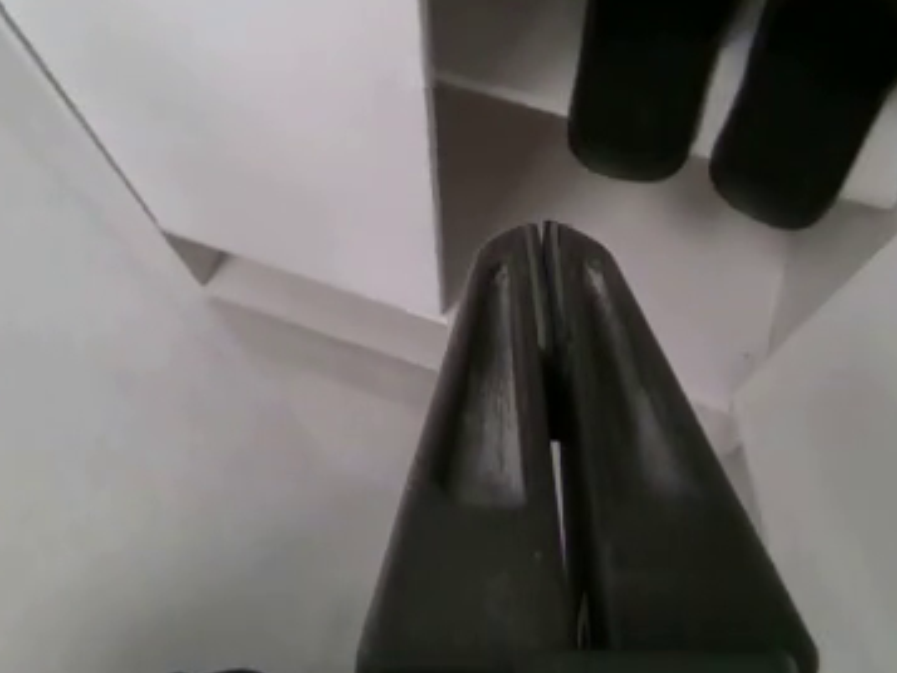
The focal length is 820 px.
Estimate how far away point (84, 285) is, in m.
0.900
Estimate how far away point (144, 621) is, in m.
0.810
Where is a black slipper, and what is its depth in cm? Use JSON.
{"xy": [842, 18], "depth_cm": 45.1}
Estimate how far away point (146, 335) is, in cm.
88.4
